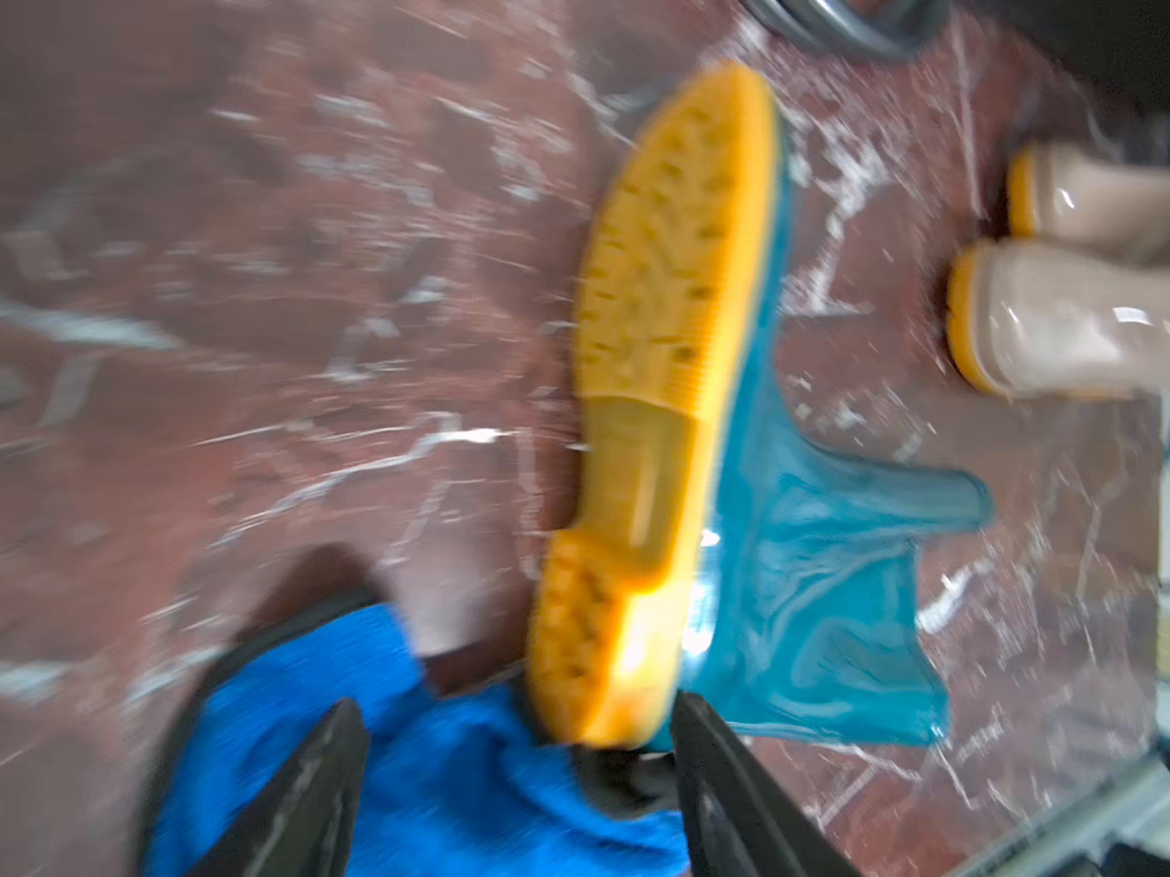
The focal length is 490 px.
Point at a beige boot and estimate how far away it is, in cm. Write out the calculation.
Pixel: (1062, 321)
Opposite edges: (1084, 252), (1084, 394)
Size in the image = 394 − 252 = 142 px
True size ≈ 8.9 cm
Depth = focal length × true size ÷ size in the image = 490 × 8.9 ÷ 142 = 30.7 cm
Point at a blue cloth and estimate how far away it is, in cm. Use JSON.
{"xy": [472, 799], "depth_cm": 16.4}
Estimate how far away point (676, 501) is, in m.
0.162
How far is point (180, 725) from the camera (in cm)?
16.6
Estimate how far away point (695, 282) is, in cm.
15.4
